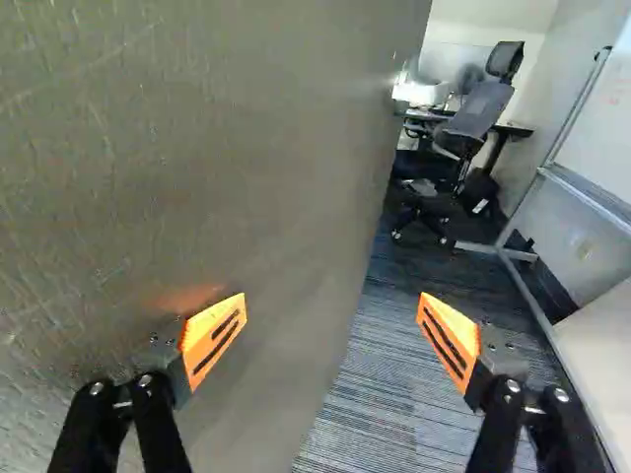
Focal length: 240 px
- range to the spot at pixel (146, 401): 95 millimetres
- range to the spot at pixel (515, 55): 1291 millimetres
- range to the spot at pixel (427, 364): 1025 millimetres
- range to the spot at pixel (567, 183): 1098 millimetres
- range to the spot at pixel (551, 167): 1253 millimetres
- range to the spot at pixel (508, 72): 1358 millimetres
